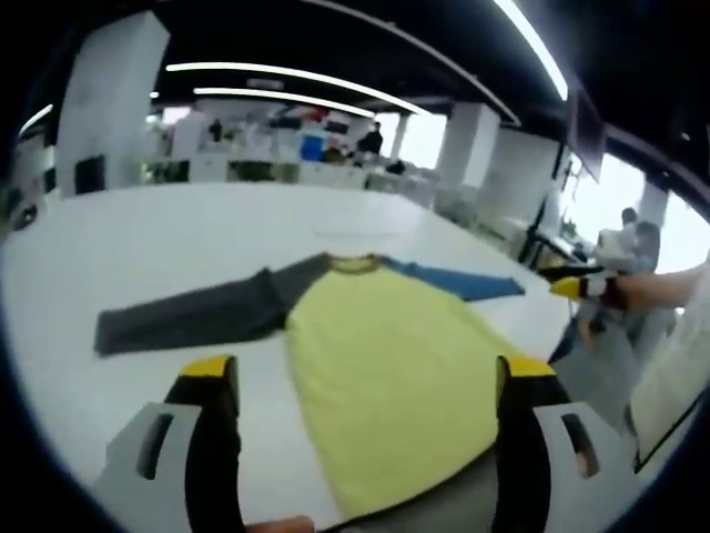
Query: Between the white table located at (166, 239) and the point at (330, 116), how far is it? Round it.
Result: 7.3 metres
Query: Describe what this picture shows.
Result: A long-sleeved shirt is spread out on a white table in a large room, with gripper jaws in the foreground and people in the background.
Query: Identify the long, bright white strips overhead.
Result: They are ceiling lights.
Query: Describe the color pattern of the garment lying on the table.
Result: Yellow body, one dark gray sleeve, one blue sleeve
